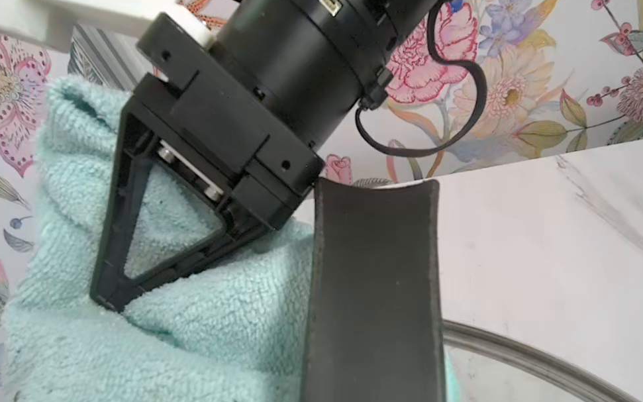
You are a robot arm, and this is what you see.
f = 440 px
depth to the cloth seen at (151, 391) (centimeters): 15.2
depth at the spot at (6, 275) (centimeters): 54.4
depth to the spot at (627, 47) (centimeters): 52.3
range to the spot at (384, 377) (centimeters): 8.7
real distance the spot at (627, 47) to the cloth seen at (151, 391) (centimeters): 61.5
